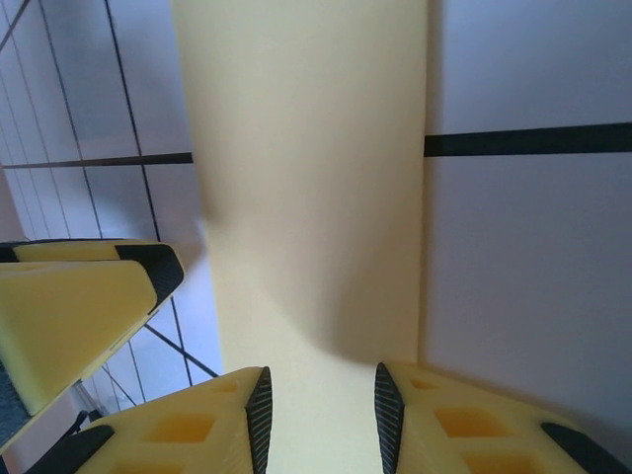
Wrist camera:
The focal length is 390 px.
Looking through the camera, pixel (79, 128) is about 23.3 cm away.
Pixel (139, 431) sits 6.4 cm from the camera.
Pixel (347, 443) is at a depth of 12.1 cm.
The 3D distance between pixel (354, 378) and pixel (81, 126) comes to 21.9 cm.
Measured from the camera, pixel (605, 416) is 6.5 cm away.
